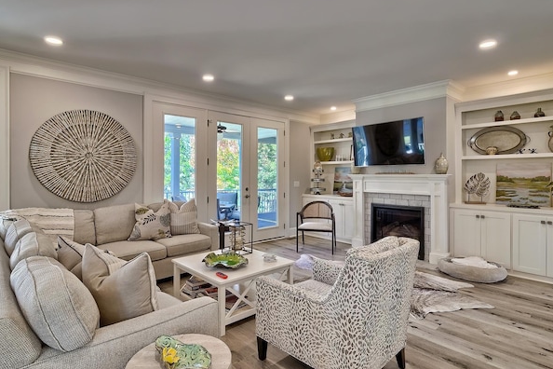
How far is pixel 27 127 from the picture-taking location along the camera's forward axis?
3.47m

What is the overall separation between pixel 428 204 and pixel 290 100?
279 cm

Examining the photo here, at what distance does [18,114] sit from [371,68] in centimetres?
410

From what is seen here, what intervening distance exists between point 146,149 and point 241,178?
1701mm

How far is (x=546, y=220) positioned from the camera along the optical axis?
362cm

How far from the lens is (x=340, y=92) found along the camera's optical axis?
195 inches

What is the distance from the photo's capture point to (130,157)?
13.7 feet

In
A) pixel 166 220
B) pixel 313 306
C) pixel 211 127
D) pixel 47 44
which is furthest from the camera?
pixel 211 127

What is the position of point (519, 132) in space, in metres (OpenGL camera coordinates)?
(3.30, 0.70, -4.21)

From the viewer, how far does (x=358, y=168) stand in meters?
5.46

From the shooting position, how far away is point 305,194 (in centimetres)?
658

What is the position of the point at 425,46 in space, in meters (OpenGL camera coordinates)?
(1.52, 1.41, -3.14)

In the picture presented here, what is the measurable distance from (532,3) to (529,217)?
251 cm

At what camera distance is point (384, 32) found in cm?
284

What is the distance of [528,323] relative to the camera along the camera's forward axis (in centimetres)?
268

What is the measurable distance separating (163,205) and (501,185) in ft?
15.2

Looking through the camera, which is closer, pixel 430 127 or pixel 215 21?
pixel 215 21

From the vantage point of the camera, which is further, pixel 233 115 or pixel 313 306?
pixel 233 115

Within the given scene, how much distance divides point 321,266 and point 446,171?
9.17ft

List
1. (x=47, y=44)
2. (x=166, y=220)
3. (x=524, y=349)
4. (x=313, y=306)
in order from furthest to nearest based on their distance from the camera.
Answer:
(x=166, y=220)
(x=47, y=44)
(x=524, y=349)
(x=313, y=306)

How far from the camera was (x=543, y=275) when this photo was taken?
3.68 metres

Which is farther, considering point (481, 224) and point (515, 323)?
point (481, 224)

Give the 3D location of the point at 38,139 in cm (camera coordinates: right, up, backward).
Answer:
(-270, 51, -352)
